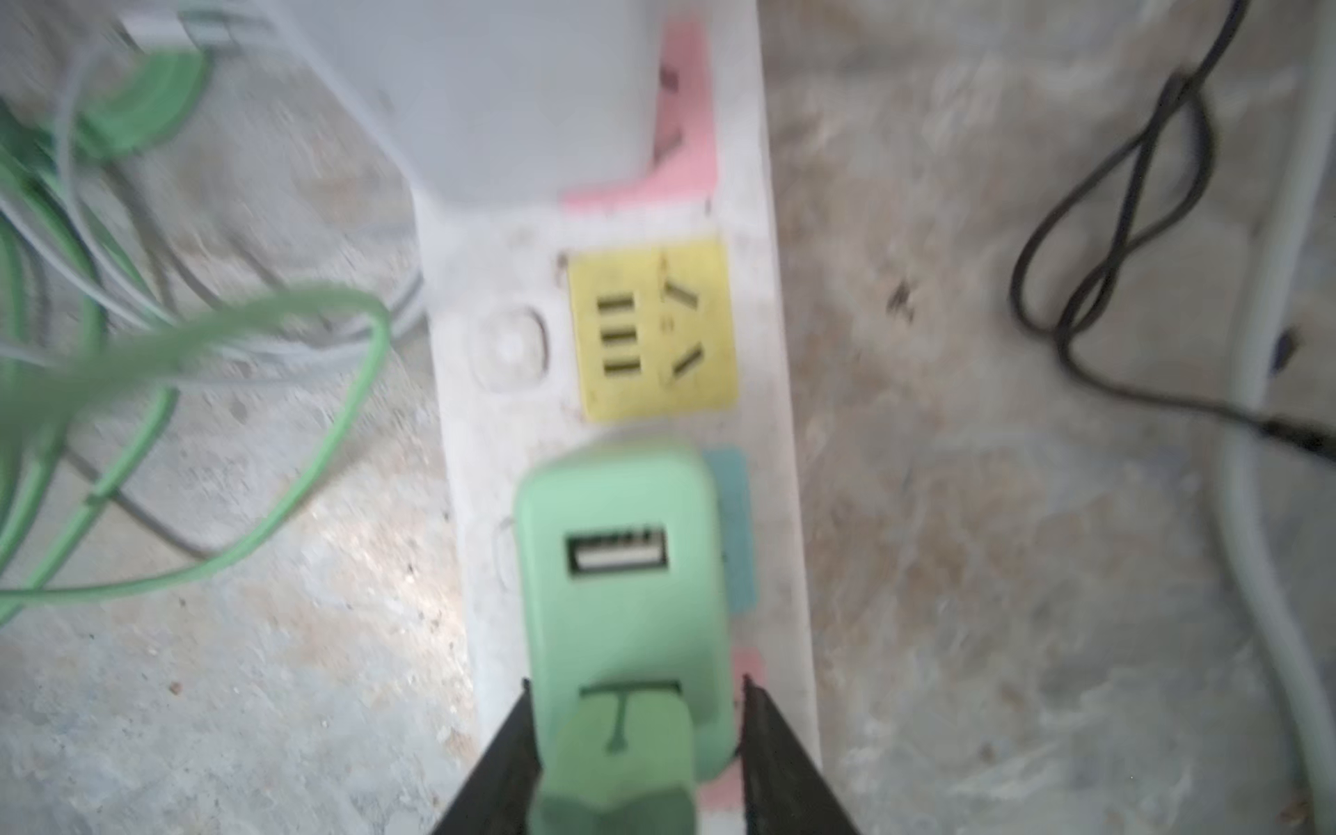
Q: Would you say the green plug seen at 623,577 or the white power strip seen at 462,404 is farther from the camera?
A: the white power strip
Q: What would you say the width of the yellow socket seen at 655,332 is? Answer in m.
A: 0.034 m
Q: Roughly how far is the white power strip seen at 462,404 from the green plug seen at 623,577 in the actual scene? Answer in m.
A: 0.065 m
